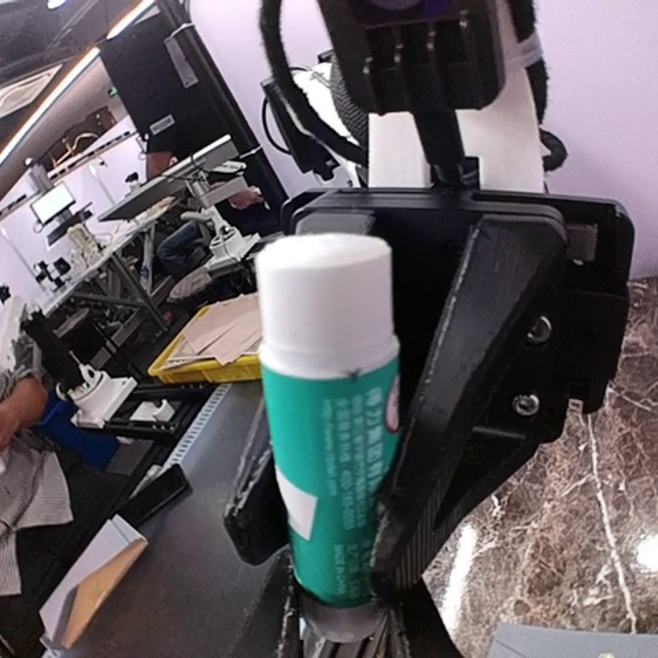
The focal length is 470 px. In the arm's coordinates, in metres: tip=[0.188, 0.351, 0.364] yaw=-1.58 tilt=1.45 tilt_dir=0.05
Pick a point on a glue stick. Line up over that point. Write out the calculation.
Glue stick: pixel (326, 453)
Where the gripper would land: (342, 568)
Error right in the picture ≈ 0.016 m, ignoring height (the point only appears left of the landing spot because of the viewpoint)
Error up in the picture ≈ -0.008 m, ignoring height (the point only appears above the landing spot because of the viewpoint)
Picture right, in the arm's axes = (cos(yaw), sin(yaw)) = (cos(-1.58), sin(-1.58)) = (-0.009, -1.000)
Picture up, in the arm's axes = (-sin(yaw), cos(yaw)) = (1.000, -0.009)
Move = error right · picture right + error up · picture up = 0.016 · (-0.009, -1.000) + (-0.008) · (1.000, -0.009) = (-0.008, -0.016) m
Goal = tip + move = (0.188, 0.351) + (-0.008, -0.016) = (0.180, 0.335) m
Distance to move = √((-0.008)² + (-0.016)²) = 0.018 m
Lined up before the move (within 0.02 m)? 0.018 < 0.02, so yes
